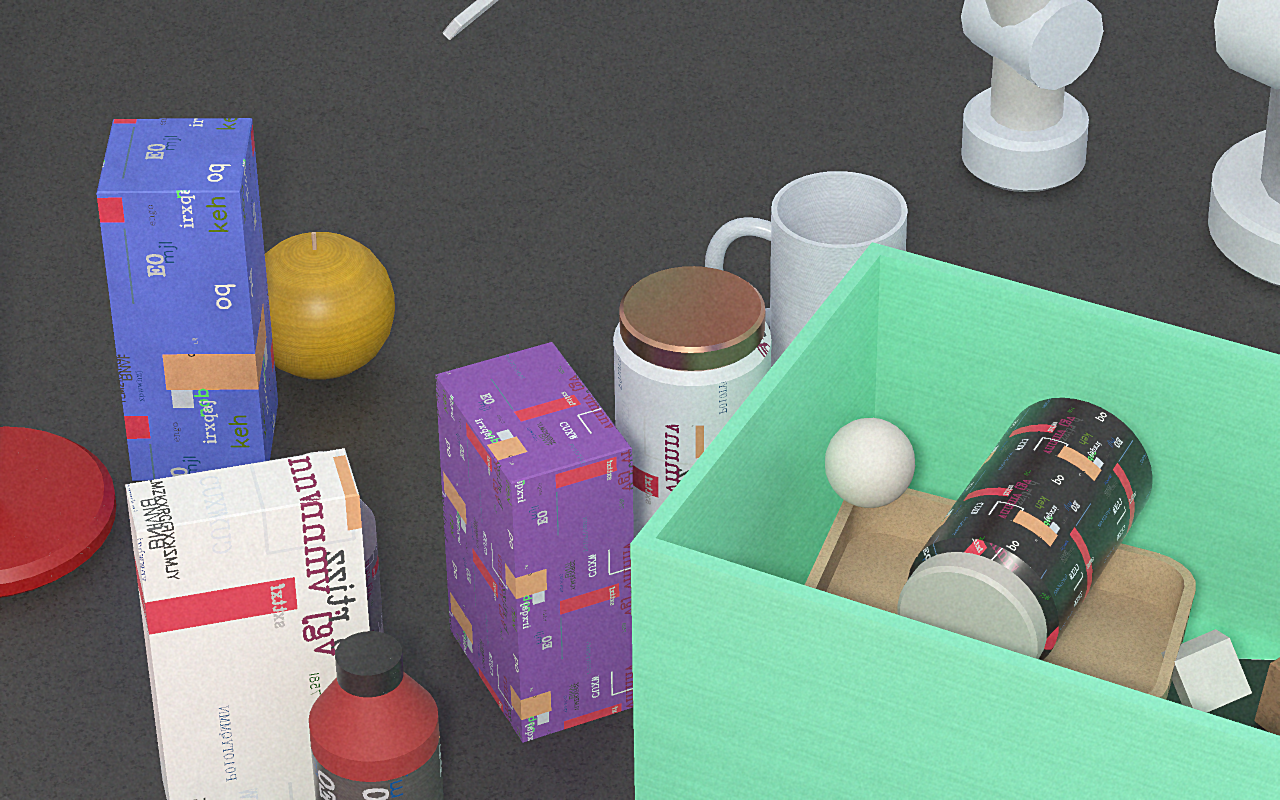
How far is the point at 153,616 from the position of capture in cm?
162.4

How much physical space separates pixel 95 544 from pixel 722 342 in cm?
34.8

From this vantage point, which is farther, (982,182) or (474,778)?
(982,182)

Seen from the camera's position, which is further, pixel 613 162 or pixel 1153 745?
pixel 613 162

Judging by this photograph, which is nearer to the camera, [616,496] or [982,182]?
[616,496]

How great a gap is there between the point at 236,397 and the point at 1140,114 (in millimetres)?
621

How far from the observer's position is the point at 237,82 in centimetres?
222.7

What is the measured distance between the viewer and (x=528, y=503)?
5.455ft

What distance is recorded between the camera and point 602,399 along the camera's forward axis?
1.967m

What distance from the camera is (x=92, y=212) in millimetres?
2116

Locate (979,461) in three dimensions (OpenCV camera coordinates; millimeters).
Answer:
(171, 31, 1821)

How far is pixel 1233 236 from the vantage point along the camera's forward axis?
204.7 cm

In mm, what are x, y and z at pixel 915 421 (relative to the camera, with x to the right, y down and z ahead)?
(139, 11, 1826)

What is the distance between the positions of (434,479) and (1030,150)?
427 millimetres

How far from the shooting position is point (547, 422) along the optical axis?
1686 mm

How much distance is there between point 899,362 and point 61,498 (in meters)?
0.440

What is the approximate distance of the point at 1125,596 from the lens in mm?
1727
